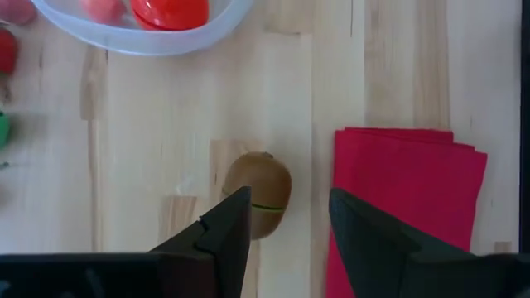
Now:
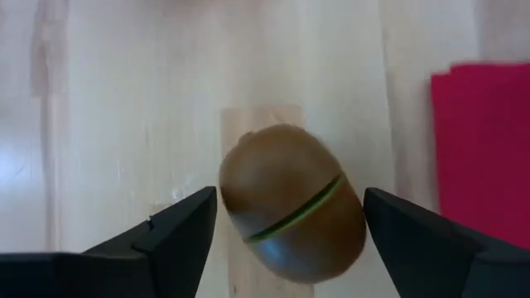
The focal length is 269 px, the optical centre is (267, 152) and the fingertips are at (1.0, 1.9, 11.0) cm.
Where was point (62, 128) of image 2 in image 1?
[103, 143]
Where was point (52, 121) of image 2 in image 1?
[96, 137]
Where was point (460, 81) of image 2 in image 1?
[349, 137]
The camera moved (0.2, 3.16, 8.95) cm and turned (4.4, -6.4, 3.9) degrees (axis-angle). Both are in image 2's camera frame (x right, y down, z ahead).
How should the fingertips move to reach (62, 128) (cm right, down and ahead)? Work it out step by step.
Same point in image 1: (103, 143)
Lens distortion: small
With the camera's turn undone = (103, 143) rotated by (-4.4, 6.4, -3.9) degrees = (142, 173)
Disparity in x = 142 - 62 = 80 px
Pixels from centre = 142 - 267 = -125 px
Depth = (focal length * move right - pixels from centre * move ahead) / disparity = (269 * 0.2 - (-125) * 8.95) / 80 = (53.8 - (-1118.75)) / 80 = 1172.55 / 80 = 14.7 cm
Right of the camera: about -11.4 cm
Down from the camera: about -1.3 cm
Offset = (right, down, depth) - fingertips = (-11.4, -1.3, 14.7) - (1.0, 1.9, 11.0) = (-12.4, -3.2, 3.7) cm
Between the fingers? no
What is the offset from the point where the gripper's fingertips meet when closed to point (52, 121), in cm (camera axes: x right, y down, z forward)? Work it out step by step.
Same point in image 1: (96, 137)
Lens distortion: small
With the camera's turn undone = (96, 137) rotated by (-4.4, 6.4, -3.9) degrees = (136, 168)
Disparity in x = 136 - 52 = 84 px
Pixels from centre = 136 - 267 = -131 px
Depth = (focal length * move right - pixels from centre * move ahead) / disparity = (269 * 0.2 - (-131) * 8.95) / 84 = (53.8 - (-1172.45)) / 84 = 1226.25 / 84 = 14.6 cm
Right of the camera = (x - centre x) * depth / focal length = (52 - 267) * 14.6 / 269 = -11.7 cm
Down from the camera = (y - centre y) * depth / focal length = (121 - 152) * 14.6 / 269 = -1.7 cm
Offset = (right, down, depth) - fingertips = (-11.7, -1.7, 14.6) - (1.0, 1.9, 11.0) = (-12.7, -3.6, 3.6) cm
Between the fingers? no
